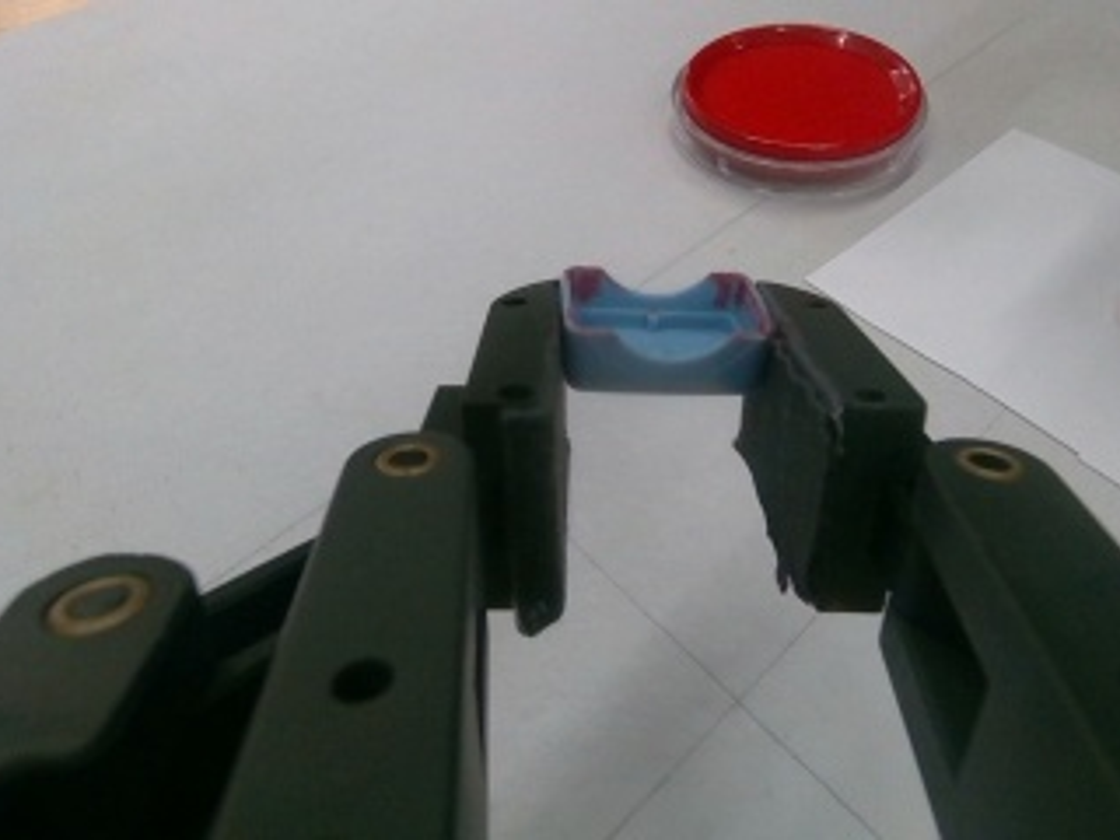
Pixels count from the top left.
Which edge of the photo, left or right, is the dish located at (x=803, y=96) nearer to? right
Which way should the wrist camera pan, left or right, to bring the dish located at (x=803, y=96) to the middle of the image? right
